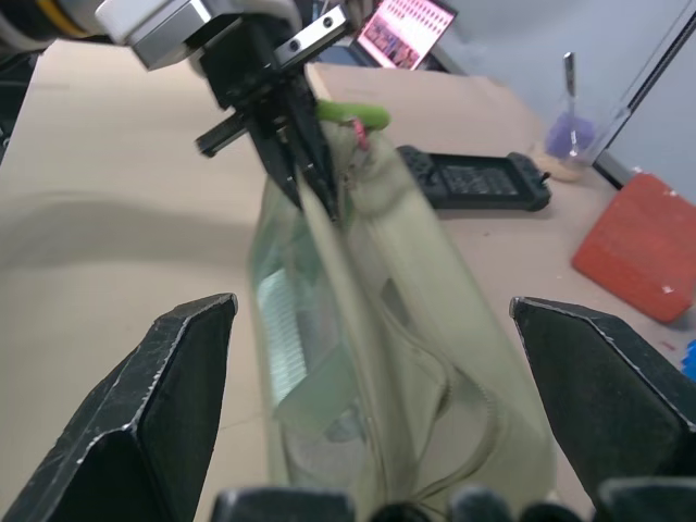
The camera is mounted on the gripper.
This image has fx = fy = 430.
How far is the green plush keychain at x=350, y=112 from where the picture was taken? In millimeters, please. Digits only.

258

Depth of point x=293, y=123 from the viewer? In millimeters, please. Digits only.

225

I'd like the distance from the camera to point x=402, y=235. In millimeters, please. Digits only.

215

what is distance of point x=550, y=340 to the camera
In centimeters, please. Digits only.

8.8

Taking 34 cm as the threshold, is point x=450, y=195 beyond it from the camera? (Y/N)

Y.

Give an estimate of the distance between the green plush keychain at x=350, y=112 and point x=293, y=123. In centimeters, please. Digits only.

4.8

